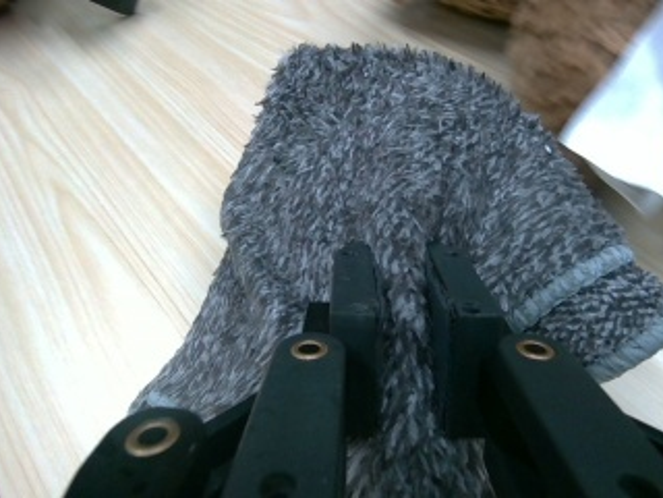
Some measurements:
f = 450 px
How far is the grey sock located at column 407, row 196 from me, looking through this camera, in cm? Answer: roughly 12.7 centimetres
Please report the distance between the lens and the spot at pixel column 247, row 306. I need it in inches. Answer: roughly 4.7 inches
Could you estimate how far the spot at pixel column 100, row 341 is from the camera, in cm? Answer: roughly 18.0 centimetres
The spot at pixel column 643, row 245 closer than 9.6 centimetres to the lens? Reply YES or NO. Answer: NO
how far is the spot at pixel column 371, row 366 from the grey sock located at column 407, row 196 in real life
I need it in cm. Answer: roughly 6.2 centimetres
